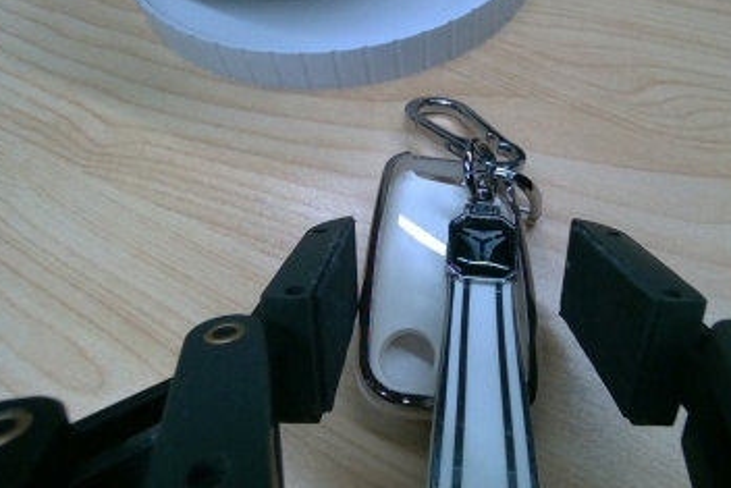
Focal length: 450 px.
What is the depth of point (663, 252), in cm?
12.4
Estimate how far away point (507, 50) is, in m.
0.162
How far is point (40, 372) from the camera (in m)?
0.112
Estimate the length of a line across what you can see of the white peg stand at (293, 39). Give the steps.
True size: about 11.6 cm
Endpoints: (163, 39), (484, 39)
Size in the image = 484 - 163 = 321 px
